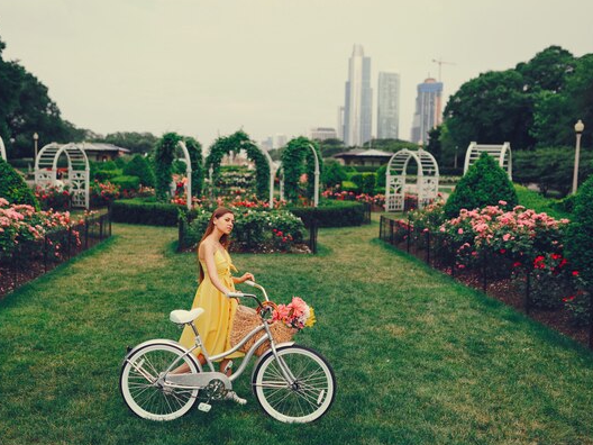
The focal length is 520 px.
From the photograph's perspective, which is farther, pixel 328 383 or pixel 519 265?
pixel 519 265

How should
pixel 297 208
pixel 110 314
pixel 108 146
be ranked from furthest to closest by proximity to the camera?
pixel 108 146 → pixel 297 208 → pixel 110 314

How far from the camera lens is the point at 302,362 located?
4.65 metres

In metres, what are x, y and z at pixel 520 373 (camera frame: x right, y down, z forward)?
(2.44, 1.65, 5.79)

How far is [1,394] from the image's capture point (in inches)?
191

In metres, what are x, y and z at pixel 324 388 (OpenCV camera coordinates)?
(0.23, 1.41, 4.48)

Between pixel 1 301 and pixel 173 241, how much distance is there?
6956 millimetres

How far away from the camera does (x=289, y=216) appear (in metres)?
14.0

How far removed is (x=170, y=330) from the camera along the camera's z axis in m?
6.84

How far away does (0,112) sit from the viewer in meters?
32.1

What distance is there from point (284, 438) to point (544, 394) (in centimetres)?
274

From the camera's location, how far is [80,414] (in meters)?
4.53

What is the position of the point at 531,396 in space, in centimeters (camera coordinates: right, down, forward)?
(230, 170, 520)

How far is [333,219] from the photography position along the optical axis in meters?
19.2

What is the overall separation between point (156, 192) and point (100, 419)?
16.3 m

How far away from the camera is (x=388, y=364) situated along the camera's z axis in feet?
19.4

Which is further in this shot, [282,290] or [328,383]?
[282,290]

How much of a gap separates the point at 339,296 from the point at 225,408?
4.58 metres

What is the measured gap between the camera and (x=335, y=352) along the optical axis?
20.5 feet

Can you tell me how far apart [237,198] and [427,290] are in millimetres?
10369

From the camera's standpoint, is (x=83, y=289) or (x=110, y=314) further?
(x=83, y=289)

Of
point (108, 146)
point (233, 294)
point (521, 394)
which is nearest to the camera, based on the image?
point (233, 294)

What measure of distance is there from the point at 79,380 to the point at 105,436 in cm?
128
